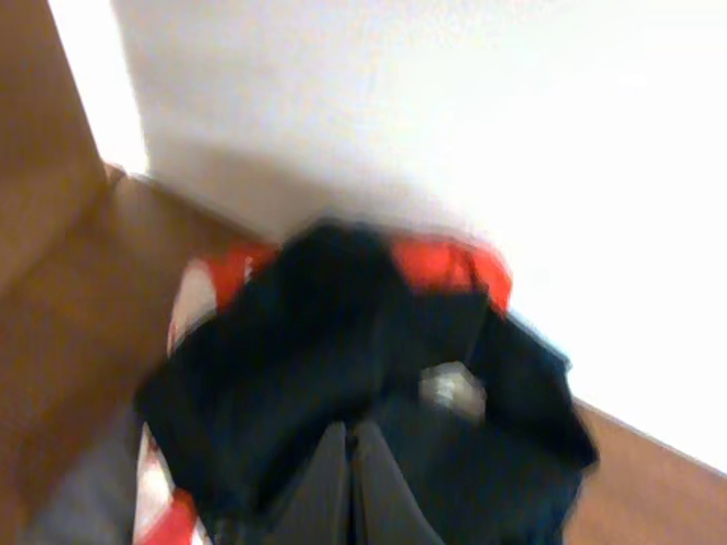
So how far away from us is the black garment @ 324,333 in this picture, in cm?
I'd say 24.4 cm.

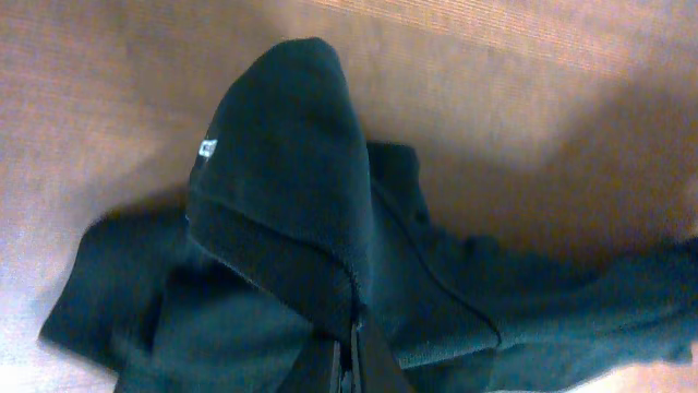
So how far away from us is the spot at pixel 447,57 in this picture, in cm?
I'd say 26.6 cm.

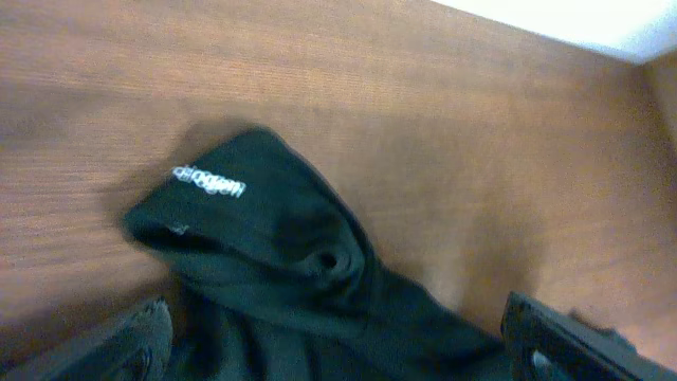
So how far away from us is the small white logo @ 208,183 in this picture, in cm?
I'd say 20.2 cm.

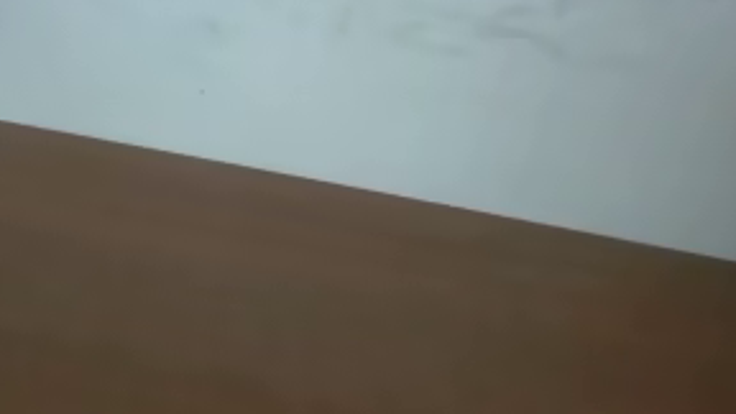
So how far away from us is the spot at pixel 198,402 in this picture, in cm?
I'd say 37.2 cm.

